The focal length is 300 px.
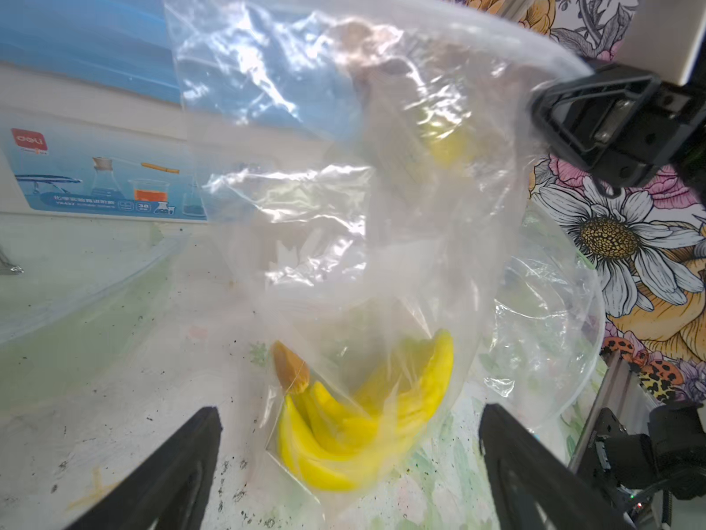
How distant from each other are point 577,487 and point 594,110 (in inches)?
9.69

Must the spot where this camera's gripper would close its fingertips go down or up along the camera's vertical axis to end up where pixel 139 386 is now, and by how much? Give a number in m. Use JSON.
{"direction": "down", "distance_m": 0.044}

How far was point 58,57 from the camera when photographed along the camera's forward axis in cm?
15.6

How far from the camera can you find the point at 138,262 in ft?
0.941

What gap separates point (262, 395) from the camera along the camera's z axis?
28.4 centimetres

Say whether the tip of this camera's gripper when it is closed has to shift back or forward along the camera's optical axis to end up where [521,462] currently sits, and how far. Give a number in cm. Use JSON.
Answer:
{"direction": "back", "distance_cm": 2.1}

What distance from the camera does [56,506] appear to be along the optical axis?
0.194 meters

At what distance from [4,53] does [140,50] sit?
2.37 inches

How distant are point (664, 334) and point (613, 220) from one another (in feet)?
0.793

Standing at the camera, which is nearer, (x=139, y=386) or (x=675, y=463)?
(x=139, y=386)

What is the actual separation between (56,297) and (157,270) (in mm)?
73

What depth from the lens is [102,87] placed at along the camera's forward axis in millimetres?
181

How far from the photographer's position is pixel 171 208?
0.972 ft

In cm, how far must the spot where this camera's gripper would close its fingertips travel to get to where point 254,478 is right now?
21.0

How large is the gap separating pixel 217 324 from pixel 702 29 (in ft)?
1.366

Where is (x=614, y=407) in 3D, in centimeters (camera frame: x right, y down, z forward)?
(49.5, 25.2, 56.8)

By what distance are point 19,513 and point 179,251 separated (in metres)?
0.201

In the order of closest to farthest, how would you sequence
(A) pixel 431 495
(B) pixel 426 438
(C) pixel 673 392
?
1. (A) pixel 431 495
2. (B) pixel 426 438
3. (C) pixel 673 392

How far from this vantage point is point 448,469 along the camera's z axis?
340mm

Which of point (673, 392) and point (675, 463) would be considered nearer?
point (675, 463)

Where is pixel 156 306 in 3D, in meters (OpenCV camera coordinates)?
(-0.182, 0.036, 0.276)

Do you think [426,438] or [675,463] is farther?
[675,463]

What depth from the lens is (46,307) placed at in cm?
23.8

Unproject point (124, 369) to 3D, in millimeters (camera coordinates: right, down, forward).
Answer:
(-185, 79, 244)

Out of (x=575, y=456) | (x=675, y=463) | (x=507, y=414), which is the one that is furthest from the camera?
(x=575, y=456)

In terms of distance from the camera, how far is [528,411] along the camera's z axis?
446mm

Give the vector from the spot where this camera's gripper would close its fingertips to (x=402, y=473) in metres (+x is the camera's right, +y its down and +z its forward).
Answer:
(0.050, 0.154, 0.216)
